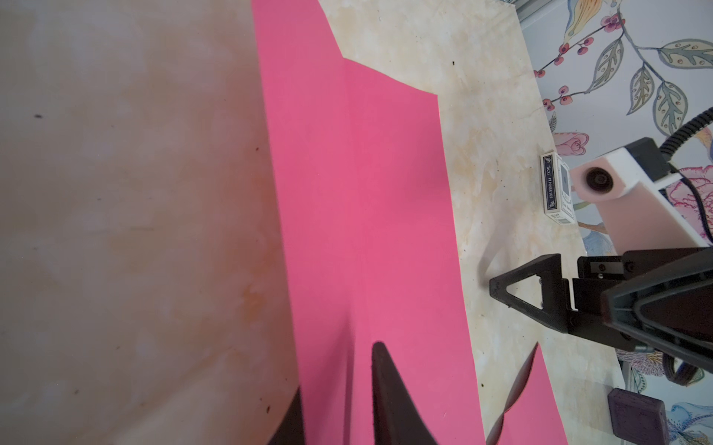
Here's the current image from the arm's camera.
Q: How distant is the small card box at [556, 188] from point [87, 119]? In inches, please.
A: 18.7 inches
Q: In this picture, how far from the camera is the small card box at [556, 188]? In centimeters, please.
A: 36.0 centimeters
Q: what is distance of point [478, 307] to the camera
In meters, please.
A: 0.224 meters
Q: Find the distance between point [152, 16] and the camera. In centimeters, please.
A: 10.7 centimeters
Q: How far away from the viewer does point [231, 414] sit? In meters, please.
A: 0.104 meters
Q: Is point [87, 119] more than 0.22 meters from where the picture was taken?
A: nope
